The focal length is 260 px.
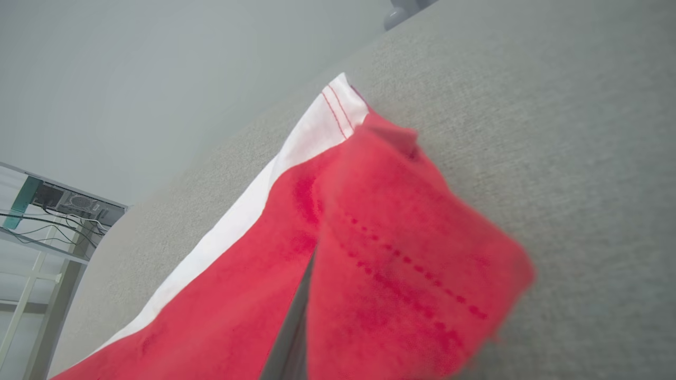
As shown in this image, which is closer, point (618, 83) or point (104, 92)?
point (618, 83)

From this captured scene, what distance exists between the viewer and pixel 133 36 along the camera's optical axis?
16.19 inches

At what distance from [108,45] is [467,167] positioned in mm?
603

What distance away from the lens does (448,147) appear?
11.2 centimetres

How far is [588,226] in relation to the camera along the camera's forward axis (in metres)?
0.073

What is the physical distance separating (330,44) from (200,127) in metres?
0.343

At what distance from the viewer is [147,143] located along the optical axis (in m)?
0.614

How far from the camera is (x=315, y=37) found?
0.423 metres

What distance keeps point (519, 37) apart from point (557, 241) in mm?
98

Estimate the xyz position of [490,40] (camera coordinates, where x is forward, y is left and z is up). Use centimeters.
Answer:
(12.5, -7.5, 8.4)

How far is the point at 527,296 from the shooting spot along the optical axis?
0.246 feet

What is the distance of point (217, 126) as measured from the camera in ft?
1.890

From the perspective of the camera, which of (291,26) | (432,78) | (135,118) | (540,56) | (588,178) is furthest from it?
(135,118)

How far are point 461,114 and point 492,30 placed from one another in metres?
0.053

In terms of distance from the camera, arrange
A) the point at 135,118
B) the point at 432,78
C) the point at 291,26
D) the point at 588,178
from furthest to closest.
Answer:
1. the point at 135,118
2. the point at 291,26
3. the point at 432,78
4. the point at 588,178

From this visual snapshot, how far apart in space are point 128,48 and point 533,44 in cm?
58.1

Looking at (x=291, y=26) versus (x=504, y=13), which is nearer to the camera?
(x=504, y=13)

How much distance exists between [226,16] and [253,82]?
111mm

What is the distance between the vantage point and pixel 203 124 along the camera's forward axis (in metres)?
0.574

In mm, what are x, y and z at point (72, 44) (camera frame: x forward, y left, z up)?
(412, 448, 280)

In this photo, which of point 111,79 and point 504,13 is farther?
point 111,79

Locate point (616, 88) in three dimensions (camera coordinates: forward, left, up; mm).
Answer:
(82, -93, 41)

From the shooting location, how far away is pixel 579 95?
88mm
